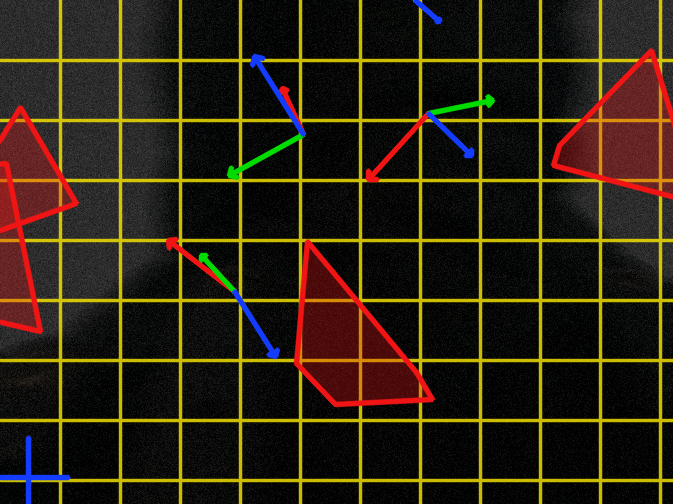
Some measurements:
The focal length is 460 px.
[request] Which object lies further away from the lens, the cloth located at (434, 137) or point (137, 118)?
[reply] Point (137, 118)
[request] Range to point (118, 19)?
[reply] Roughly 255 millimetres
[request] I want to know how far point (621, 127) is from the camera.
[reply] Roughly 241 millimetres
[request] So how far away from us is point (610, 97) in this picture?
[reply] Roughly 248 millimetres
